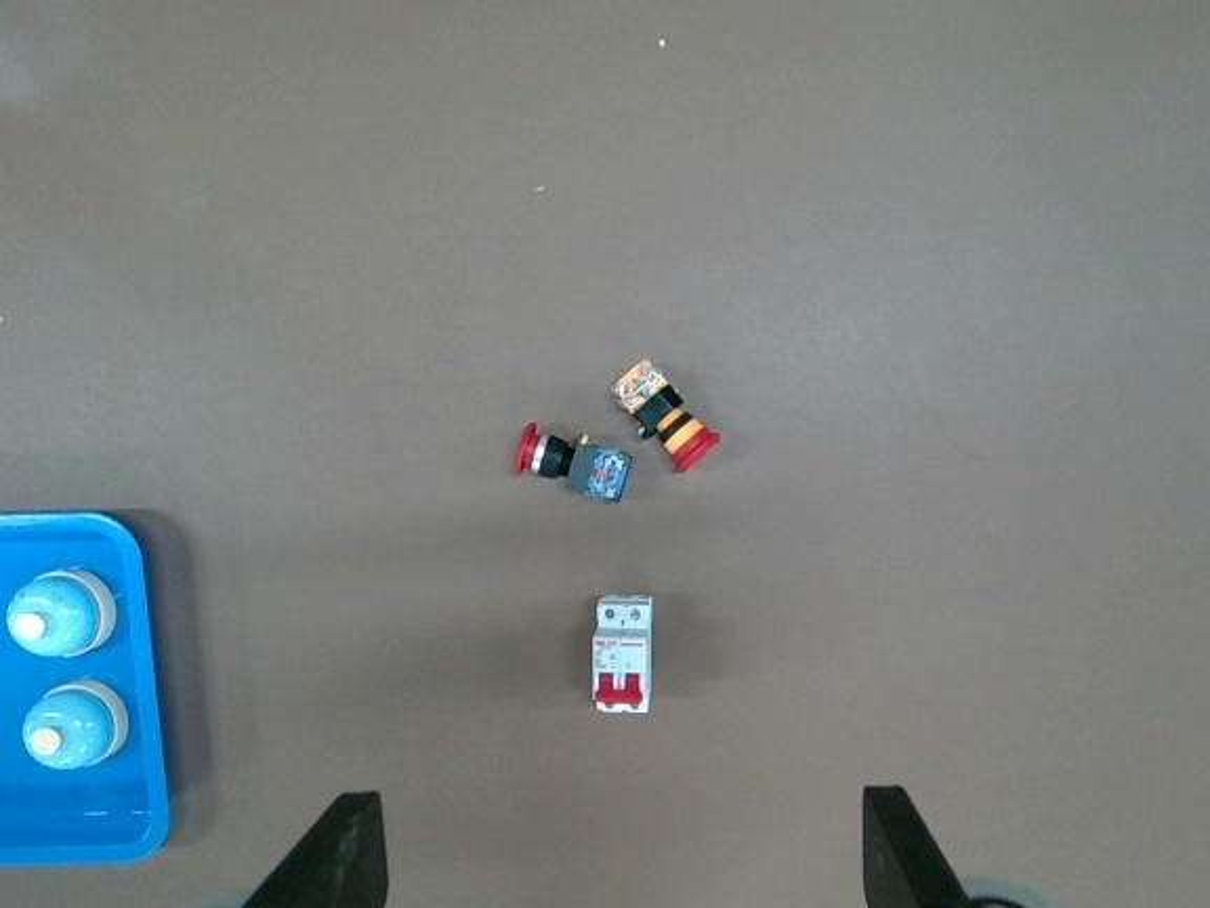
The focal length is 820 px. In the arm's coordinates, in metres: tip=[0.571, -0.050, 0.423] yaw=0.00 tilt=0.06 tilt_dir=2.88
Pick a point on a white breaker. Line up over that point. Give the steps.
White breaker: pixel (622, 642)
Spot straight below the gripper: (689, 530)
Gap right in the picture ≈ -0.042 m
Gap up in the picture ≈ -0.066 m
Picture right, in the arm's axes = (cos(yaw), sin(yaw)) = (cos(0.00), sin(0.00)) = (1.000, 0.000)
Picture up, in the arm's axes = (-sin(yaw), cos(yaw)) = (0.000, 1.000)
Move = gap right × picture right + gap up × picture up = -0.042 × (1.000, 0.000) + (-0.066) × (0.000, 1.000) = (-0.042, -0.066) m
New position = tip + move = (0.571, -0.050) + (-0.042, -0.066) = (0.529, -0.116) m
Length of the move = √((-0.042)² + (-0.066)²) = 0.078 m
Lined up before moving (within 0.02 m)? 0.078 ≥ 0.02, so no
